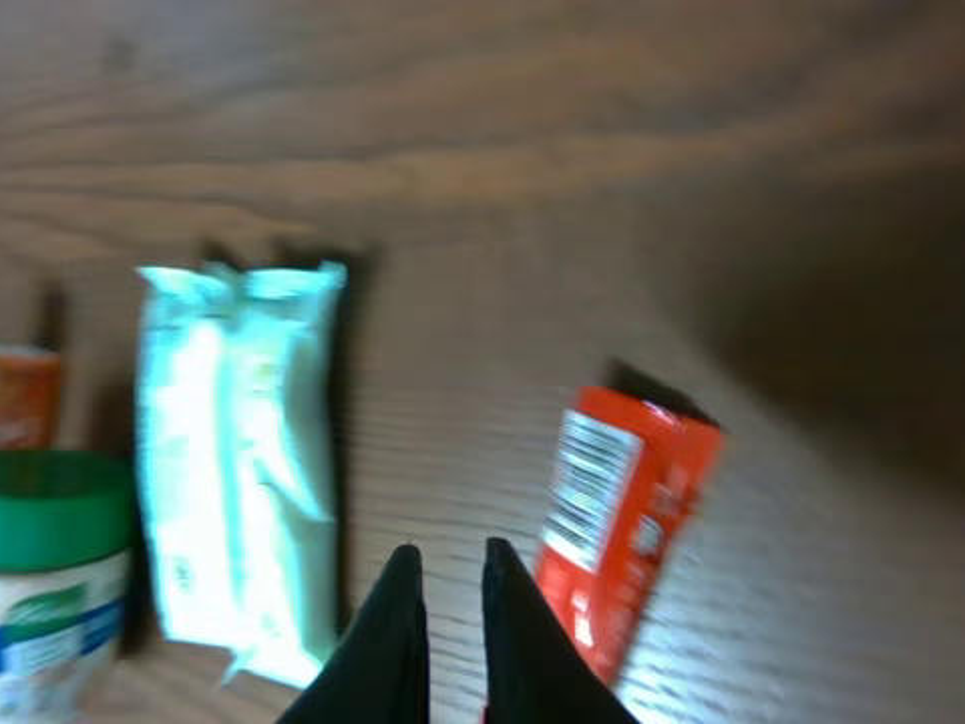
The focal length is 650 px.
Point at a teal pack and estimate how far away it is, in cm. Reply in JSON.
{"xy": [234, 435], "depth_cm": 18.8}
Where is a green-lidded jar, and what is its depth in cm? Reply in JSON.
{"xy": [11, 634], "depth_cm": 20.7}
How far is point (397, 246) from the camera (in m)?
0.195
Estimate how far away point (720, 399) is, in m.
0.148
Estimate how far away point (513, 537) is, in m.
0.174
